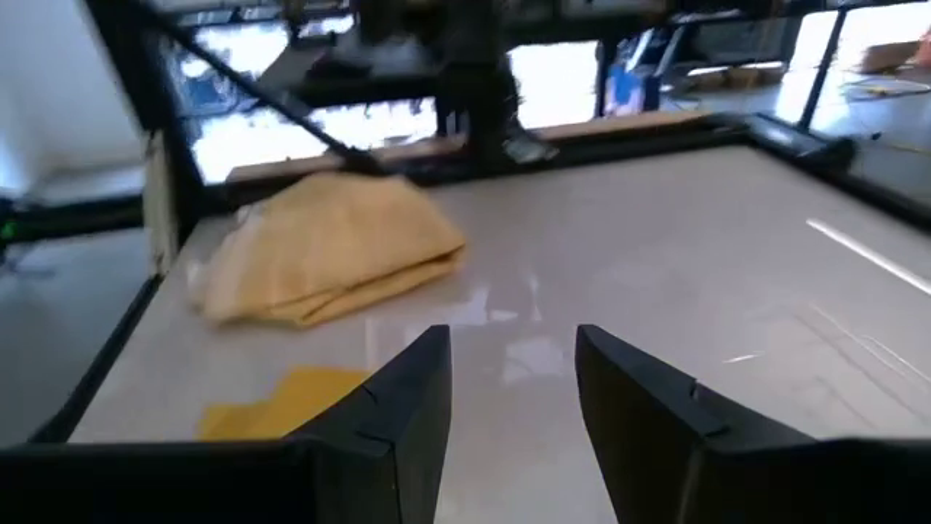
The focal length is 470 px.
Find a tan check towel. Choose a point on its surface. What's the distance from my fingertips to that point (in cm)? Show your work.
Where the fingertips would meet: at (518, 345), depth ~ 10.9 cm
Tan check towel: at (328, 243), depth ~ 45.4 cm
Ahead = object depth - fingertip depth = 45.4 - 10.9 = 34.5 cm
Right of the fingertips ~ -14.9 cm
Down from the fingertips ~ -3.8 cm
Total distance = sqrt(ahead**2 + right**2 + down**2) = sqrt(34.5**2 + (-14.9)**2 + (-3.8)**2) = 37.8 cm
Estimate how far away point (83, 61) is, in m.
2.635
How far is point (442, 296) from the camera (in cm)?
41.1
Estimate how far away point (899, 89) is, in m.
3.320
